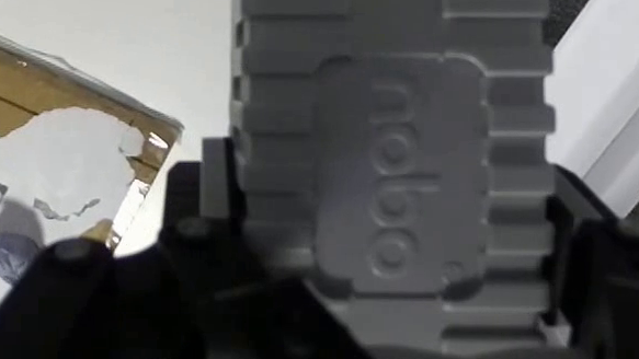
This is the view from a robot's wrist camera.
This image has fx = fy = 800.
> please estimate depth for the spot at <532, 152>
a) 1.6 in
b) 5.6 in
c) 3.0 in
b
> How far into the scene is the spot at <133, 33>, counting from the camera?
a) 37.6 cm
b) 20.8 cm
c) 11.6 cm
a
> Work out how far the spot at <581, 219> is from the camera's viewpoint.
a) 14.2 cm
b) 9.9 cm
a
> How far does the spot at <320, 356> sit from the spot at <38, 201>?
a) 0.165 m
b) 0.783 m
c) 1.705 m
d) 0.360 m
d
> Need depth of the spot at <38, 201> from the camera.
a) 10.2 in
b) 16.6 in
b
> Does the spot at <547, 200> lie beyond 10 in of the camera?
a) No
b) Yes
a
